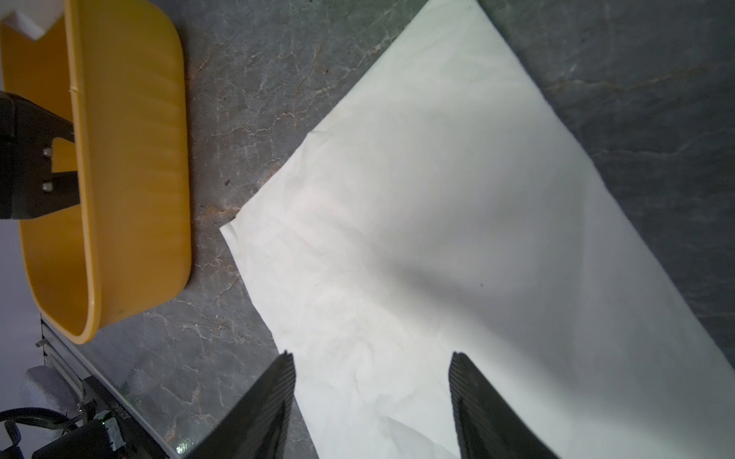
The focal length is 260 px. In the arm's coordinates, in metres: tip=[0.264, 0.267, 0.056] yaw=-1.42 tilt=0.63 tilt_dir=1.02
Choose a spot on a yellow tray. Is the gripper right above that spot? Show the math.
Yellow tray: at (105, 252)
Where the gripper would land: (406, 322)
Gap right in the image ≈ -0.175 m
Gap up in the image ≈ 0.028 m
Image right, in the arm's axes = (cos(yaw), sin(yaw)) = (cos(-1.42), sin(-1.42)) = (0.150, -0.989)
Image up, in the arm's axes = (-sin(yaw), cos(yaw)) = (0.989, 0.150)
Move = gap right × image right + gap up × image up = -0.175 × (0.150, -0.989) + 0.028 × (0.989, 0.150) = (0.001, 0.177) m
New position = tip + move = (0.264, 0.267) + (0.001, 0.177) = (0.265, 0.444) m
Distance to move = √(0.001² + 0.177²) = 0.177 m
Lined up (within 0.02 m)? 0.177 ≥ 0.02, so no
